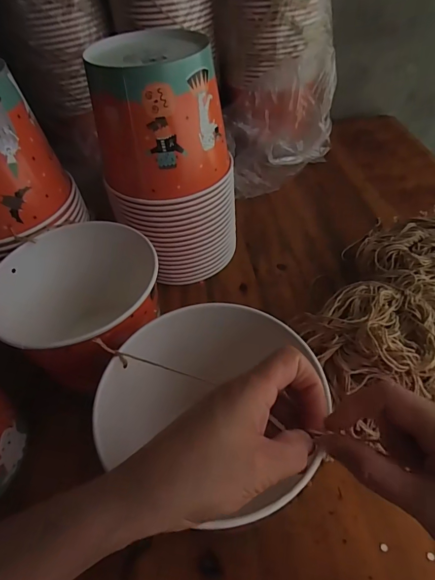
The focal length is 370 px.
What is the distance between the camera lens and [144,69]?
337 mm

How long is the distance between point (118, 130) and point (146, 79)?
0.062 metres

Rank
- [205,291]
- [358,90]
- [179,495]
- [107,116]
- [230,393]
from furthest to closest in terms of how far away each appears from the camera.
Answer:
1. [358,90]
2. [205,291]
3. [107,116]
4. [230,393]
5. [179,495]

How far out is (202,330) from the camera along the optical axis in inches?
12.55

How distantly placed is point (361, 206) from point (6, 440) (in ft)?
1.861

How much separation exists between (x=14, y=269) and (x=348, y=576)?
1.351 ft

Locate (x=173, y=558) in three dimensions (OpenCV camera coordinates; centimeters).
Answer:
(-3.6, 22.4, 31.1)

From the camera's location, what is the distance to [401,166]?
66.8 centimetres

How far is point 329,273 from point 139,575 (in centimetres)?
39.3

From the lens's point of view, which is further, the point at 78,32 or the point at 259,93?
the point at 259,93

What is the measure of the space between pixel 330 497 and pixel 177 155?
0.361m

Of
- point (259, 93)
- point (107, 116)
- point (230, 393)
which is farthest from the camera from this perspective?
point (259, 93)

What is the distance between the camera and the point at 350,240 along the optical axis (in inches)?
21.62

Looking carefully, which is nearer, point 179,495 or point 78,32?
point 179,495

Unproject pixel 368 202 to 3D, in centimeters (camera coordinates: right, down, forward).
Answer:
(24.5, -14.2, 60.6)

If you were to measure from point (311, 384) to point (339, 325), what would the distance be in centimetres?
16.0

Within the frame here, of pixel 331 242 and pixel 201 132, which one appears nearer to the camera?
pixel 201 132

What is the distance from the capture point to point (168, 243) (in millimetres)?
471

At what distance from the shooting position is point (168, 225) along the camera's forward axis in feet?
1.515

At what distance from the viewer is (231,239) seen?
53.8cm

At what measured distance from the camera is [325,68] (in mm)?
591

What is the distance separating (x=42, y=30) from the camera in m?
0.512

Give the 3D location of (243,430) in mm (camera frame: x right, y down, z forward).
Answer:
(14, 73, 195)
